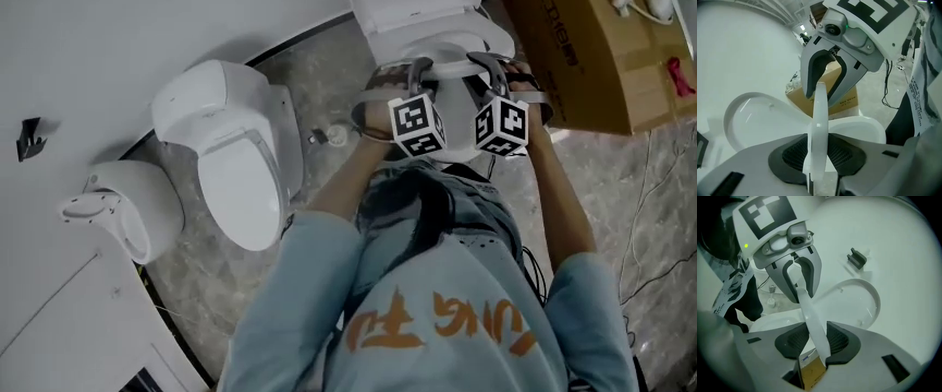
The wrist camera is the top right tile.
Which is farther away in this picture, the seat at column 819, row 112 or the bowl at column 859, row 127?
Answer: The bowl.
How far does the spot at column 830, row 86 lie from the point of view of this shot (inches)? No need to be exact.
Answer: 28 in.
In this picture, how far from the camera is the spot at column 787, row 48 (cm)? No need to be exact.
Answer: 138 cm.
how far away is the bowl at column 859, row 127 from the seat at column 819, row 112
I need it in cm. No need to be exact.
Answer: 49 cm.
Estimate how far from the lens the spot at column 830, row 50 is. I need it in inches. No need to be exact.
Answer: 3 in.
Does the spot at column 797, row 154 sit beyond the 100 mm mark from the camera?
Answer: No.
